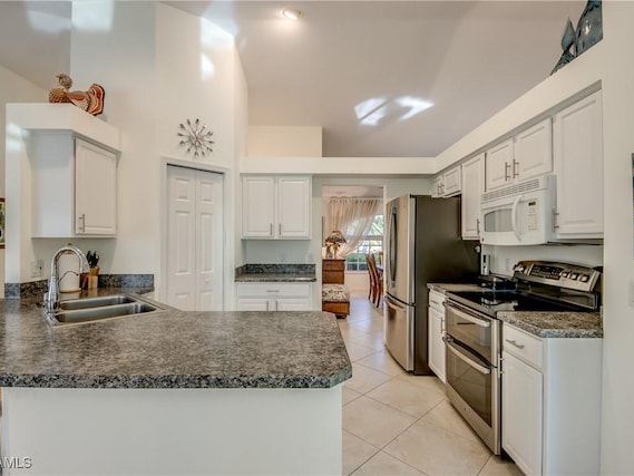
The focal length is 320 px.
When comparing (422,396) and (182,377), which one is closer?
(182,377)

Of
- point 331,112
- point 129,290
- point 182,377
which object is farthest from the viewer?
point 331,112

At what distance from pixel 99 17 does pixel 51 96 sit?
99cm

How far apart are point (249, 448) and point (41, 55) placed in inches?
172

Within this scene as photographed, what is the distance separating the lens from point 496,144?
105 inches

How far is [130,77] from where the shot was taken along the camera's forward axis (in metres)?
2.69

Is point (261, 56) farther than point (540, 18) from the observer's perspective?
Yes

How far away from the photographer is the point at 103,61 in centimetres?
269

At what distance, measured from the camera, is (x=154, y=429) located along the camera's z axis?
997 millimetres

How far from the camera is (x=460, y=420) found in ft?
7.81

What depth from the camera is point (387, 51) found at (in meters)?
3.21

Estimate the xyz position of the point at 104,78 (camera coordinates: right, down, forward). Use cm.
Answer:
(-181, -135, 268)

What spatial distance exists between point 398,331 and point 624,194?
2.36m

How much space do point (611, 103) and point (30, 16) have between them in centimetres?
436

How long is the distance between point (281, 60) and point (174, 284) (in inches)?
99.3

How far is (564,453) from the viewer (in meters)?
1.59

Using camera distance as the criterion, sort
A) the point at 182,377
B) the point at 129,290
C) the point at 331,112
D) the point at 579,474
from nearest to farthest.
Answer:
the point at 182,377 < the point at 579,474 < the point at 129,290 < the point at 331,112

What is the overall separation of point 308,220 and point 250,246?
0.87m

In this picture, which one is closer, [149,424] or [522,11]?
[149,424]

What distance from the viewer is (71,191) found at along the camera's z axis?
88.6 inches

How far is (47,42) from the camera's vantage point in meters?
3.15

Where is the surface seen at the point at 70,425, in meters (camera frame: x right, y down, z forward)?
(-0.78, 0.59, 0.99)

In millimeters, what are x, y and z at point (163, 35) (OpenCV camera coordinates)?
(-1330, -1751, 2733)
